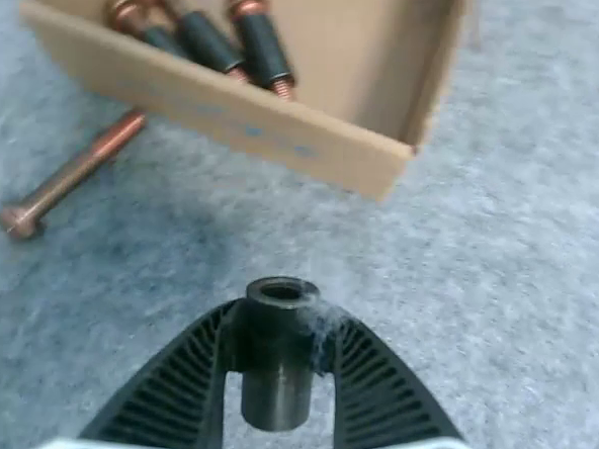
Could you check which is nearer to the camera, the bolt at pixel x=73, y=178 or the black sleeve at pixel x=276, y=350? The black sleeve
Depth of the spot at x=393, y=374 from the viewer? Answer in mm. About 96 mm
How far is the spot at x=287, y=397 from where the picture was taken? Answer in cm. About 11.4 cm
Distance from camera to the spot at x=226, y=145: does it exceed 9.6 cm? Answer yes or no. Yes
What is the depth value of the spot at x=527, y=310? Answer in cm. About 19.5 cm
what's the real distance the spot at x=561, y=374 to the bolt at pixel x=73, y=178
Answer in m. About 0.219 m
